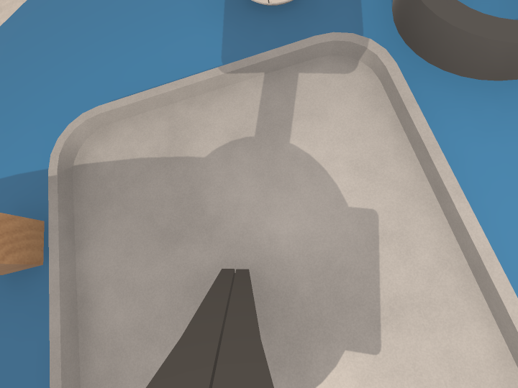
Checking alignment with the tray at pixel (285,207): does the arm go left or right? Right
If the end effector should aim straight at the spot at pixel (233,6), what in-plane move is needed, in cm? Left: 1.0 centimeters; up: 13.1 centimeters
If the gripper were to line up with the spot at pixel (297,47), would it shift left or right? Right
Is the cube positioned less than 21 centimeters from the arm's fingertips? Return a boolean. True
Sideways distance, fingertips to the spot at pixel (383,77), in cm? Right: 7.5 centimeters
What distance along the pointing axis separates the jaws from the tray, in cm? 2.3 centimeters
